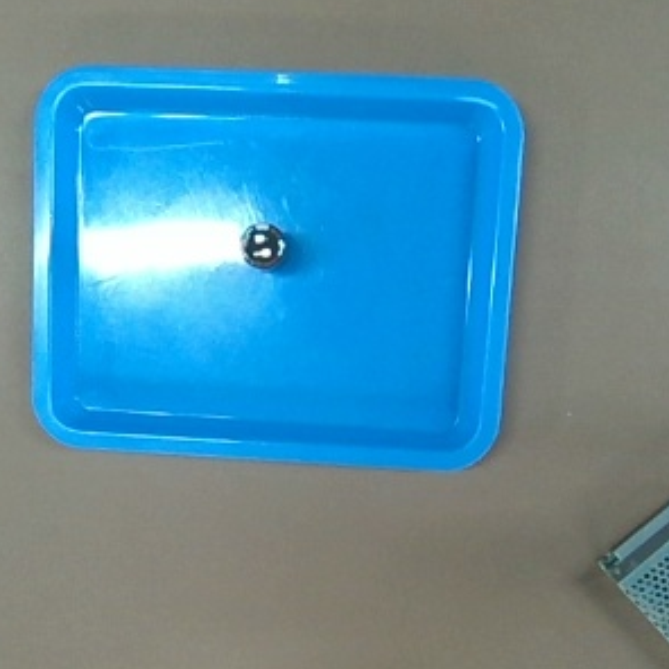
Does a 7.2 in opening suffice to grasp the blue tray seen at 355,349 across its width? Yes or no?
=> No.
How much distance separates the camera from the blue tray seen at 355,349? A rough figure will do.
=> That's 64 cm.
